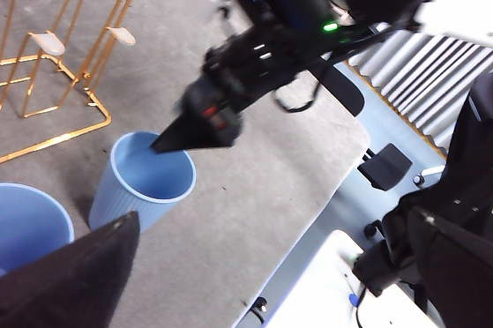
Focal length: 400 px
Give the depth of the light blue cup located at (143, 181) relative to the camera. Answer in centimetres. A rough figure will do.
It's about 43 centimeters away.
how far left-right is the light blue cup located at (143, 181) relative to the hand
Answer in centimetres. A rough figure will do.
Looks like 14 centimeters to the left.
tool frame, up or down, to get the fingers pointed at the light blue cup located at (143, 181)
Shift down.
